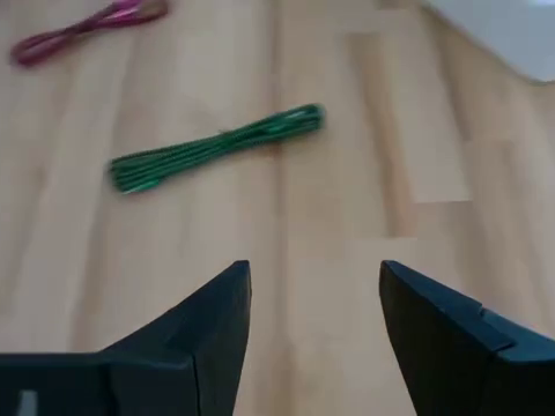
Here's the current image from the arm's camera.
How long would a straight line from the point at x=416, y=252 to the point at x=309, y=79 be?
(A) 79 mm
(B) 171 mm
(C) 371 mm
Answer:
B
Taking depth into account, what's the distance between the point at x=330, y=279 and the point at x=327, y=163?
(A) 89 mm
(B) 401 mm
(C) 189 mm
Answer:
A
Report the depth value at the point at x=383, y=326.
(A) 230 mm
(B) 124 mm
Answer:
A
